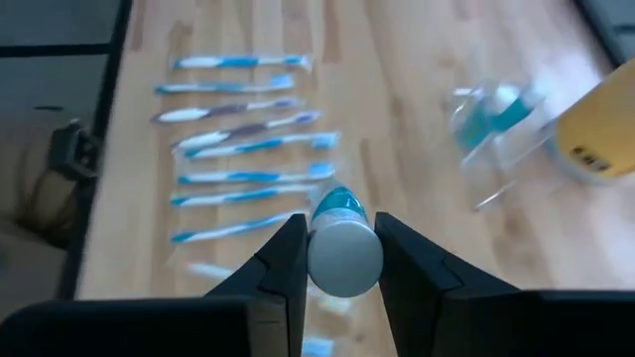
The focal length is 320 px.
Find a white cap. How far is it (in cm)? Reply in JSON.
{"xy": [344, 254], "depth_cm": 8.8}
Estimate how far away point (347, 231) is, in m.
0.088
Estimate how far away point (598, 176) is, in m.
0.389
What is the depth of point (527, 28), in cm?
51.6
